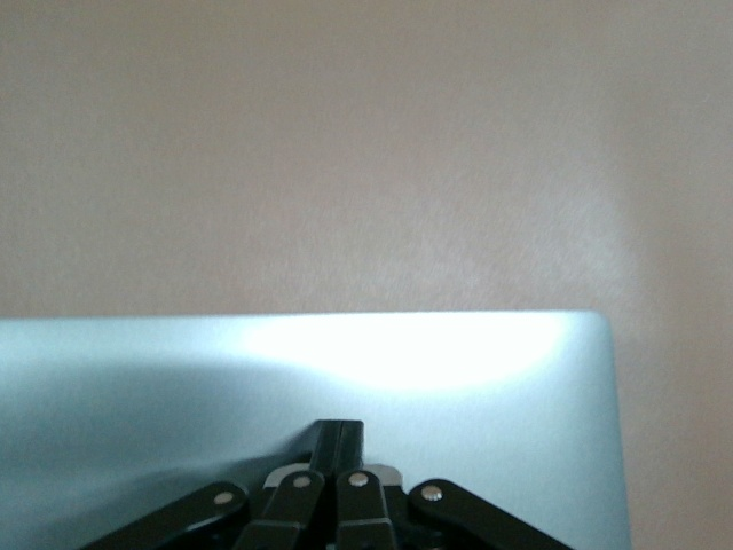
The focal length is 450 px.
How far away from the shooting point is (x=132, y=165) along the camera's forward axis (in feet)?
0.544

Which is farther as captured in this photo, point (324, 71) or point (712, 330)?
point (712, 330)

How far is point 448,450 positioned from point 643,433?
9.9 cm

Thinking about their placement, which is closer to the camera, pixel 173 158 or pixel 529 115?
pixel 173 158

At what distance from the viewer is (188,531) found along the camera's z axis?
9.7cm

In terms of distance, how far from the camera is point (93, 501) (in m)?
0.144

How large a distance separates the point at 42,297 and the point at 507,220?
18.6 cm

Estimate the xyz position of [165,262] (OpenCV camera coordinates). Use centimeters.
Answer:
(-7.6, -0.6, 16.4)

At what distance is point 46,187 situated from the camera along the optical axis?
15.8cm

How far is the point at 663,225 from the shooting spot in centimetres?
22.4

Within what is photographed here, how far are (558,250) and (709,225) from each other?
3.75 inches

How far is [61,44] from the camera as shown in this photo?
166 mm

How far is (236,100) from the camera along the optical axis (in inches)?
7.06

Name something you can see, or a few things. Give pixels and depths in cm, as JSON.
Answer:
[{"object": "lid", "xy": [481, 401], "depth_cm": 18.2}]

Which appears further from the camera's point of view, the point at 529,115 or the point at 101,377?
the point at 529,115

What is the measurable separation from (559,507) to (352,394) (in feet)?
0.328

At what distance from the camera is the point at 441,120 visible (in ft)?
0.659

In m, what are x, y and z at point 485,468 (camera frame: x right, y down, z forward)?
(0.046, 0.076, 0.178)
